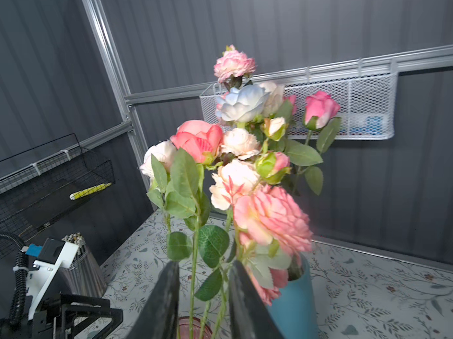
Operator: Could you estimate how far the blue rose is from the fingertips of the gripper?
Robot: 25.4 cm
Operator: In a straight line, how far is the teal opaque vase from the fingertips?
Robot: 33.8 cm
